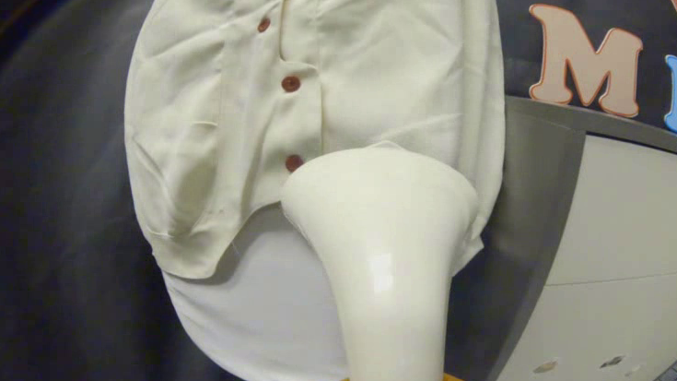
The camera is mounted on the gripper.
further back: point (496, 104) or point (393, 29): point (496, 104)
further back: the cream button-up shirt @ (321, 82) or point (612, 160): cream button-up shirt @ (321, 82)
further back: point (250, 110) or point (622, 125): point (250, 110)
